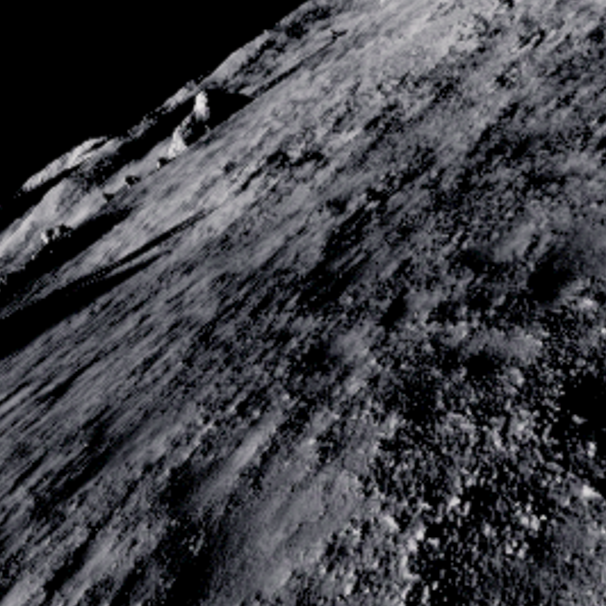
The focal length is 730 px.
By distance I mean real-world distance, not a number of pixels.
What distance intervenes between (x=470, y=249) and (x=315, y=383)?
8.92 feet

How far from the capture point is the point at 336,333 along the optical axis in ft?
28.8

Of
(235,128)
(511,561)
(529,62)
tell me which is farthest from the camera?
(235,128)

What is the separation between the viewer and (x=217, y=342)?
37.5 feet

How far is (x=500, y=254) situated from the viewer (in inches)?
322

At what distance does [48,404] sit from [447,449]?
419 inches

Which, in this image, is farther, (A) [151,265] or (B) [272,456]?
(A) [151,265]

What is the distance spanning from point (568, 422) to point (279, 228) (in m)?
14.4

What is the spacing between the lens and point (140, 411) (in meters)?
10.3

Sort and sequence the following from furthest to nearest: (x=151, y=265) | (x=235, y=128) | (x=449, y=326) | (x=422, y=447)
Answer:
(x=235, y=128) → (x=151, y=265) → (x=449, y=326) → (x=422, y=447)

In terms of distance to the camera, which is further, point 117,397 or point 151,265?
point 151,265

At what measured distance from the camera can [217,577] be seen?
5.38 metres

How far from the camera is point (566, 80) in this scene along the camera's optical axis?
14746mm

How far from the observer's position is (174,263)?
79.2 ft

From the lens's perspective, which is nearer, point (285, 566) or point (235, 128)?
point (285, 566)

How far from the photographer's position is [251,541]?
5.56 meters

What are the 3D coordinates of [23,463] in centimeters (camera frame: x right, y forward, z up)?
(-412, 1110, -233)

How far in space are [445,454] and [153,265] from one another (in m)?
22.8

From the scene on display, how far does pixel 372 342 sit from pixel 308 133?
28666 millimetres

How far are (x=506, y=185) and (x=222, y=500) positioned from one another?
21.5 feet

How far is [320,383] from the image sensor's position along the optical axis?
7.62 m

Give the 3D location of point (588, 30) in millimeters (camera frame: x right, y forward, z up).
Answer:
(7251, 17824, 6934)

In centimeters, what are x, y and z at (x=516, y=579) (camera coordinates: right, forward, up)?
(109, 380, -139)
